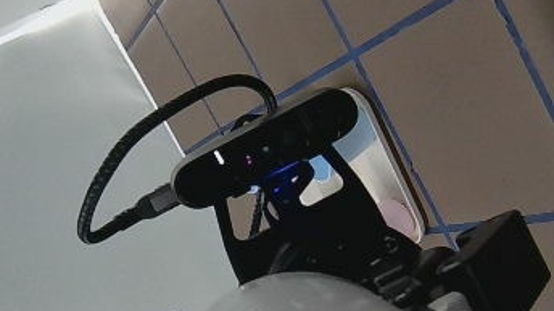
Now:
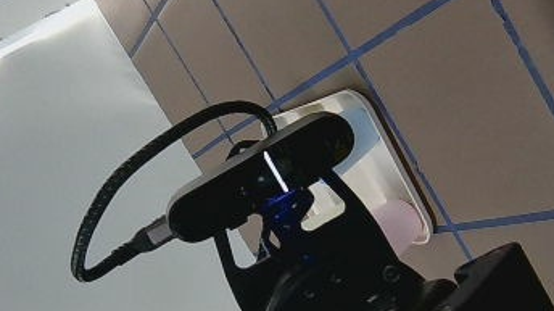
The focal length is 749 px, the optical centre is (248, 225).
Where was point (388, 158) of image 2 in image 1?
[384, 158]
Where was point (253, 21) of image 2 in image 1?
[254, 17]
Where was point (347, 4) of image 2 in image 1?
[350, 1]
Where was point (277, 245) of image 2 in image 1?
moved
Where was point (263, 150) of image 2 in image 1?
moved
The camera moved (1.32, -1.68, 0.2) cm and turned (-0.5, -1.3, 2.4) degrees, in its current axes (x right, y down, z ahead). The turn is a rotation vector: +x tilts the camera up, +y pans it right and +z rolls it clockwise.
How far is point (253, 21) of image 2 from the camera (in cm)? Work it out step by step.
Match in image 1: (254, 17)
Lens distortion: small
Corrected for the turn = (254, 17) rotated by (0.5, 1.3, -2.4) degrees = (262, 9)
Shift in y = 9 - 21 = -12 px
Pixels from centre = 9 - 225 = -216 px
Depth = (focal length * move down - pixels from centre * move ahead) / shift = (749 * (-1.68) - (-216) * 0.2) / (-12) = (-1258.32 - (-43.2)) / (-12) = -1215.12 / (-12) = 101.3 cm
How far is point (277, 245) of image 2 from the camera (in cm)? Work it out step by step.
Match in image 1: it moved, so can't triangulate
Depth ≈ 30.2 cm
